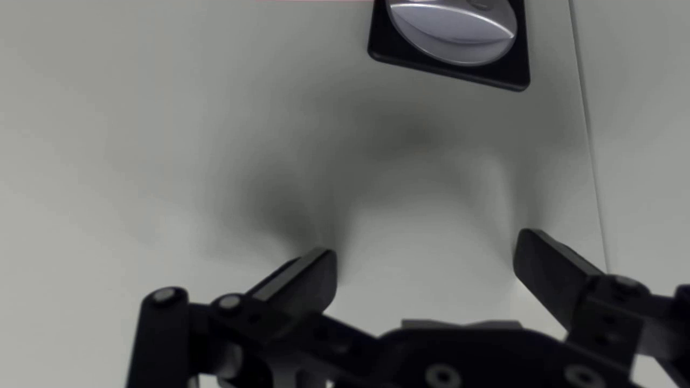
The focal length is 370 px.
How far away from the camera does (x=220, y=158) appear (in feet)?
0.57

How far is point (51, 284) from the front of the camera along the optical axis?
15.5cm

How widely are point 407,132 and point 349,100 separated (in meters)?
0.03

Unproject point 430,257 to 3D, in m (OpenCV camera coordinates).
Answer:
(0.045, 0.032, 0.183)

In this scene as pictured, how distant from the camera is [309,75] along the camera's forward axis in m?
0.18

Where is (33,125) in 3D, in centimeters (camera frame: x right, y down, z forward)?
(-13.2, -3.0, 16.0)

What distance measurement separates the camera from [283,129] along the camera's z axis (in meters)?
0.18

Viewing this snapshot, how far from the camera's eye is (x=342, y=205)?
0.591 feet

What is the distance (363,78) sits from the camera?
18.9 centimetres

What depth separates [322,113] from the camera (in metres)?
0.18

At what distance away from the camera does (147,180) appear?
0.17m

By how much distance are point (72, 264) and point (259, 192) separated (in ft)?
0.27

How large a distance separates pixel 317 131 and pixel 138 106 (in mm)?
83

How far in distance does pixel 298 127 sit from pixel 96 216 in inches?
3.84

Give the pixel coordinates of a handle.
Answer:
(457, 39)
